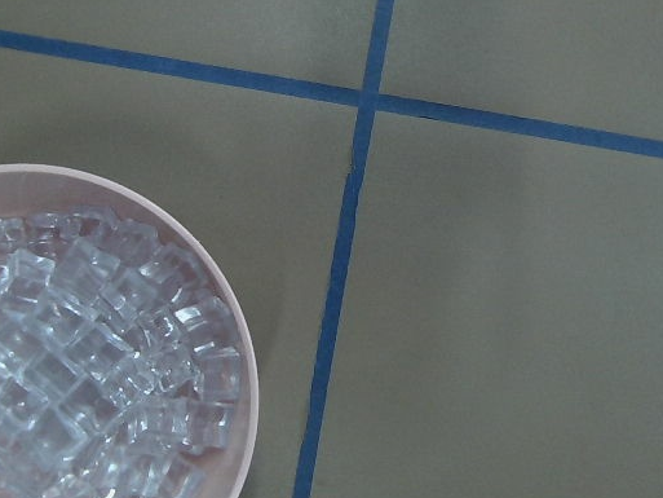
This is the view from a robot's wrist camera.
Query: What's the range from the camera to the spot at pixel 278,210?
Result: That's 352 millimeters.
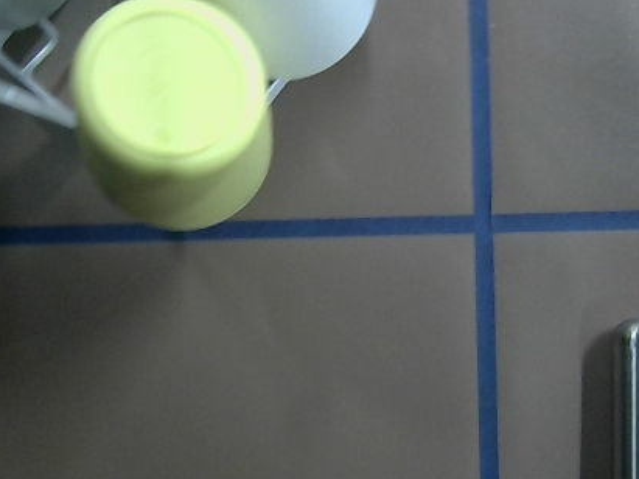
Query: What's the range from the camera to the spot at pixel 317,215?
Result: That's 372 millimeters.
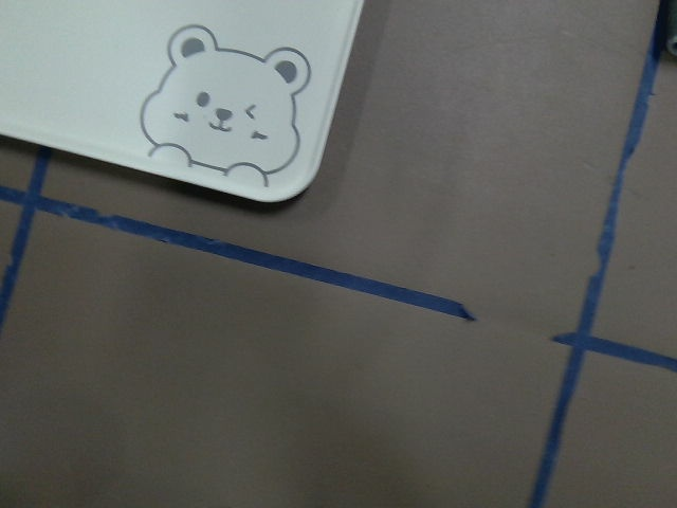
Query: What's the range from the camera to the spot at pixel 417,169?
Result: That's 340 millimeters.
